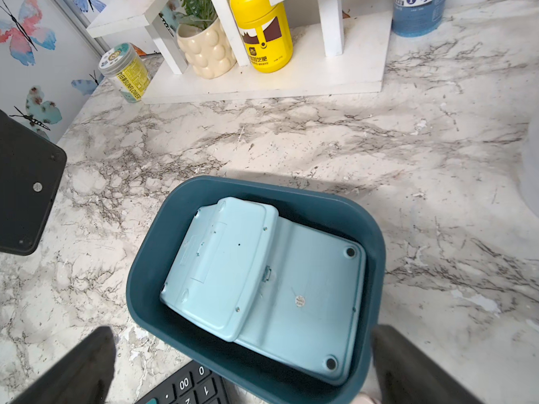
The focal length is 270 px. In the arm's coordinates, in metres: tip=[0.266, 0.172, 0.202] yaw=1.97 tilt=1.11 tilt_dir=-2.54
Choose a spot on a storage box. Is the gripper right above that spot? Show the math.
Storage box: at (153, 268)
Going straight down, the gripper lands at: (313, 372)
Error right in the image ≈ -0.171 m
Error up in the image ≈ 0.098 m
Image right, in the arm's axes = (cos(yaw), sin(yaw)) = (cos(1.97), sin(1.97)) = (-0.389, 0.921)
Image up, in the arm's axes = (-sin(yaw), cos(yaw)) = (-0.921, -0.389)
Move = error right × image right + error up × image up = -0.171 × (-0.389, 0.921) + 0.098 × (-0.921, -0.389) = (-0.024, -0.196) m
New position = tip + move = (0.266, 0.172) + (-0.024, -0.196) = (0.242, -0.024) m
Distance to move = √((-0.024)² + (-0.196)²) = 0.197 m
Lined up (within 0.02 m)? 0.197 ≥ 0.02, so no
